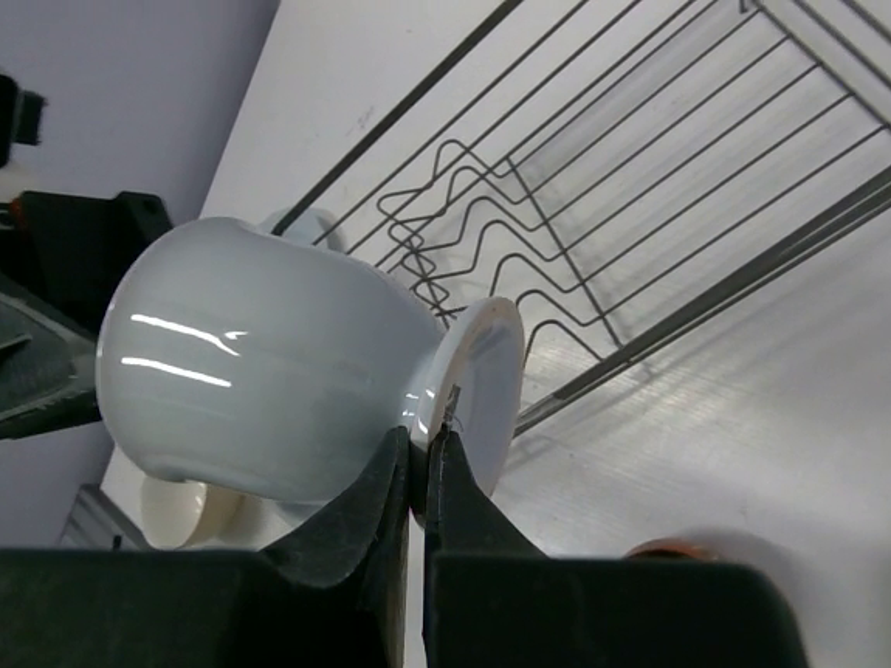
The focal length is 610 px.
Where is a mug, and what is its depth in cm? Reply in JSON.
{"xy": [264, 357], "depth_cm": 15.1}
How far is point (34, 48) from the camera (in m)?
0.647
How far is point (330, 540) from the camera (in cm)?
8.1
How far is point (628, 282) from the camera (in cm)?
43.1
